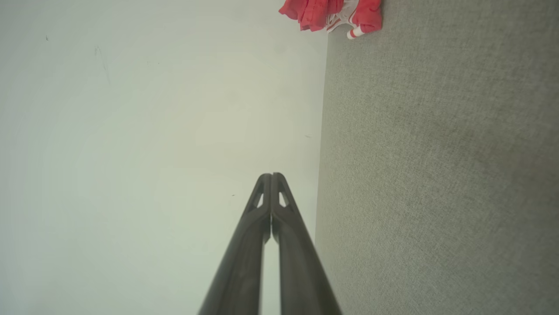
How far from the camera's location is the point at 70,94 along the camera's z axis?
49.1cm

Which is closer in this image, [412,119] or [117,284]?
[412,119]

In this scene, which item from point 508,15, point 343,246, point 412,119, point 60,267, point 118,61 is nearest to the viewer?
point 508,15

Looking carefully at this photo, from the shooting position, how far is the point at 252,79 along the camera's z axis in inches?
22.10

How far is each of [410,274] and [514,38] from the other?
18.6cm

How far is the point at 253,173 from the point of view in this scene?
2.154 feet

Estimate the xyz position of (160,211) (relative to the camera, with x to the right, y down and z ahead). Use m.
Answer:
(-0.366, 0.113, 0.651)

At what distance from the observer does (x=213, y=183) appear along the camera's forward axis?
65.7 cm

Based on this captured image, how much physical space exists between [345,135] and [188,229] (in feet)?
1.895

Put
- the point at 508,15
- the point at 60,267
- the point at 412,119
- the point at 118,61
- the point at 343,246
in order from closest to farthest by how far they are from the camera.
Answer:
the point at 508,15
the point at 412,119
the point at 343,246
the point at 118,61
the point at 60,267

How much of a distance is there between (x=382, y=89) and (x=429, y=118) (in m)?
0.077

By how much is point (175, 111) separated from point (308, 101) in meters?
0.360

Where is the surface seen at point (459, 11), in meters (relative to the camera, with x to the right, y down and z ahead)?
(0.119, -0.109, 0.135)

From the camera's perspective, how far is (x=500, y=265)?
0.121m

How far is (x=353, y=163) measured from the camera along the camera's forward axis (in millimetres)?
302

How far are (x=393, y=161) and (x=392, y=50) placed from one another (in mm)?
108

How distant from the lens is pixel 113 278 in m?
0.709

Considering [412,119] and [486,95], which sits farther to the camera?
[412,119]

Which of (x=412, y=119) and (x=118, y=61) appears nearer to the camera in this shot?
(x=412, y=119)

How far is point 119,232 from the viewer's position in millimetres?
655

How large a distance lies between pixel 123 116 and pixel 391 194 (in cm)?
62.7

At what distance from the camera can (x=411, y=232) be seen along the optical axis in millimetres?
190

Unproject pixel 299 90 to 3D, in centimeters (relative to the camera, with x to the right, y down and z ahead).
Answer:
(5.2, -22.6, 57.5)
